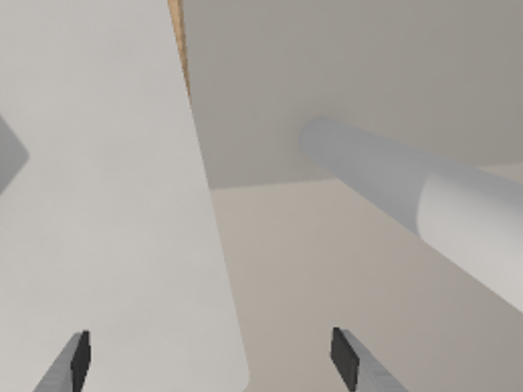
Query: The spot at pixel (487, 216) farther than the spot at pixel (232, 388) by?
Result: 13.8 cm
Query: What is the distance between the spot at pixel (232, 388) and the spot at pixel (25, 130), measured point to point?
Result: 17.8 cm
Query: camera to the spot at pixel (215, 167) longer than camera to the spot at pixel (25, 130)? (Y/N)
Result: Y
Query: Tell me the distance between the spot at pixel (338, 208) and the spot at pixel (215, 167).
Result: 28.7 cm
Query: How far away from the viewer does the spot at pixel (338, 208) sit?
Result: 102.3 cm
